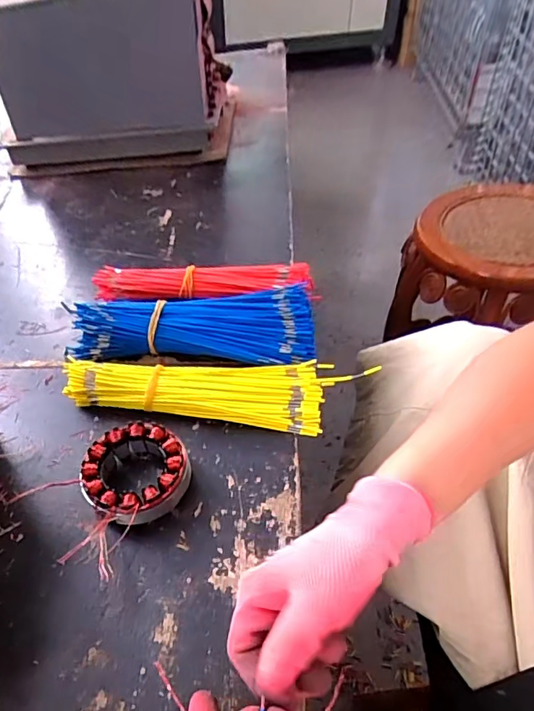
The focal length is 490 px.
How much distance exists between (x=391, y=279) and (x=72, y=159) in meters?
1.040

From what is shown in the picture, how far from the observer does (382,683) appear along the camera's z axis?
74.0 cm

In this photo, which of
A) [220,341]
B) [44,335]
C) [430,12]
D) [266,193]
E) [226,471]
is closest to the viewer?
[226,471]

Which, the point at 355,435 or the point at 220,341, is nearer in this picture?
the point at 220,341

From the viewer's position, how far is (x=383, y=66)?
258.1cm

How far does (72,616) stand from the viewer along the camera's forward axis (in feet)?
1.029

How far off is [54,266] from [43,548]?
1.310ft

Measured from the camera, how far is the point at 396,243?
1.653 meters

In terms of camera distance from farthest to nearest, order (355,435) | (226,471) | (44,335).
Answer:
1. (355,435)
2. (44,335)
3. (226,471)

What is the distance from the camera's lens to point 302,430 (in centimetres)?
43.4

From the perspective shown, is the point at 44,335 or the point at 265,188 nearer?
the point at 44,335

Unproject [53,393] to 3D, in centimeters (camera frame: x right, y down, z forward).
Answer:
(-21.9, 4.2, 48.4)

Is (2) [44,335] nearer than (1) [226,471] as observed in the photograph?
No

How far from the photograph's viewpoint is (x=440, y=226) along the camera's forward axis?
1.021 m

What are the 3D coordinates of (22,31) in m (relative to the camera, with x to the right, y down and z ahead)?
(-0.369, -0.454, 0.827)

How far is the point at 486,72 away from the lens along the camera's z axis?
1.763 meters

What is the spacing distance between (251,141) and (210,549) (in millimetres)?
695

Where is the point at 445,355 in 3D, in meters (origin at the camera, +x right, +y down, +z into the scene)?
(0.169, 0.010, 0.518)

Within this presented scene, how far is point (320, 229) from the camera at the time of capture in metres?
1.665

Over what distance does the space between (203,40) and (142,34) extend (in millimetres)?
91

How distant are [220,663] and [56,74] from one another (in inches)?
37.91

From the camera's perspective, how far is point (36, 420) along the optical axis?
1.493 feet

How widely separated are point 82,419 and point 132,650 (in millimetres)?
230
